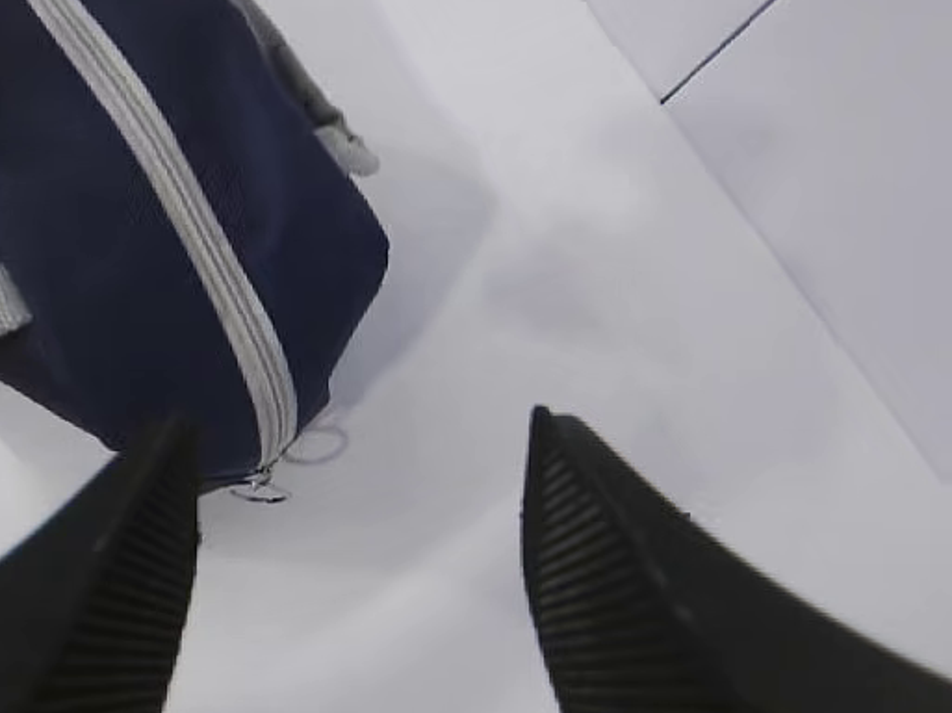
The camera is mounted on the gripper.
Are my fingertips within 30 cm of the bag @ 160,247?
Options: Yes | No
Yes
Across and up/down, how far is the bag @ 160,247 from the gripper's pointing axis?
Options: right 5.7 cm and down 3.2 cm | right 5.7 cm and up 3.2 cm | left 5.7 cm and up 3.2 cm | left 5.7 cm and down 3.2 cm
left 5.7 cm and down 3.2 cm
